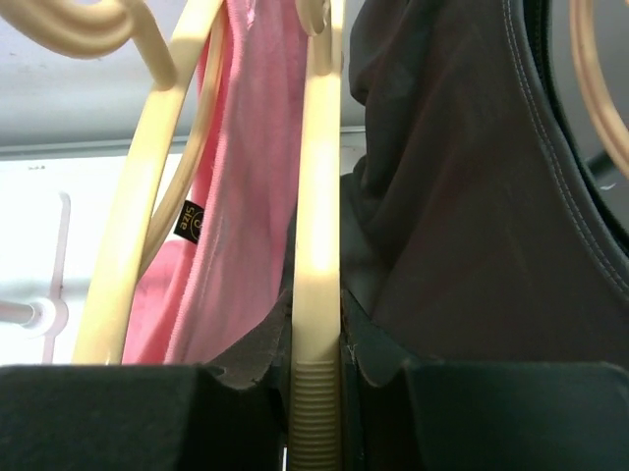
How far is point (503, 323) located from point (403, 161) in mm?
173

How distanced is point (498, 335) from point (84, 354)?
8.44 inches

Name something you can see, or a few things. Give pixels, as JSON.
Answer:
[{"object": "hanger", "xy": [316, 246]}]

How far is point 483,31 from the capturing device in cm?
20.7

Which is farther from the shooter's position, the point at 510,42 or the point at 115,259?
the point at 510,42

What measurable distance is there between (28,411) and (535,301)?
8.30 inches

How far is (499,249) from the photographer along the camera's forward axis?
8.59 inches

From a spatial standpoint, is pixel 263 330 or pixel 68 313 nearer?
pixel 263 330

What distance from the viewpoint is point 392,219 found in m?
0.418

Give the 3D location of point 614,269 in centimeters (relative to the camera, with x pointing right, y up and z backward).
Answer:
(11.4, -1.2, -14.8)

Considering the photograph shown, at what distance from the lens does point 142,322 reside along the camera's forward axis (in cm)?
51.4

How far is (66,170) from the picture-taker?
0.597 m

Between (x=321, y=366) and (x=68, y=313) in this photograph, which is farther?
(x=68, y=313)

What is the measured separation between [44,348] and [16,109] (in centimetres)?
35.7

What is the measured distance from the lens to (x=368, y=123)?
1.294 feet

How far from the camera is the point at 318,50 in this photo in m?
0.125

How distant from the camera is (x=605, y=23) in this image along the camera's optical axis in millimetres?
162

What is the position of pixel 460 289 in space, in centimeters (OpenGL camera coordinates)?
(9.8, -3.6, -26.9)
